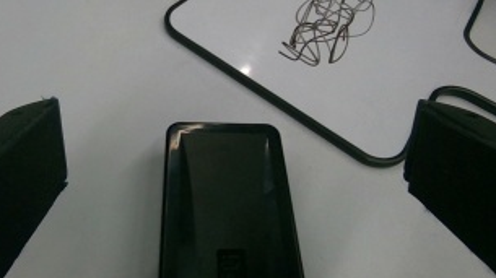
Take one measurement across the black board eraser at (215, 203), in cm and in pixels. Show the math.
True size: about 4.7 cm
Edge pixels: (163, 203), (290, 203)
Size in the image = 290 - 163 = 127 px
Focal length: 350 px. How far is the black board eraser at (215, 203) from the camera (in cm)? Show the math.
Distance from the camera = focal length * true size / size in the image = 350 * 4.7 / 127 = 13.0 cm
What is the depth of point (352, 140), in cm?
18.1
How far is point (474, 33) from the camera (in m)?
0.24
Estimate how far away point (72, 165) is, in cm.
16.8
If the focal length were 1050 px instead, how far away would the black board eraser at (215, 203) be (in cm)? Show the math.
Distance from the camera = focal length * true size / size in the image = 1050 * 4.7 / 127 = 38.9 cm
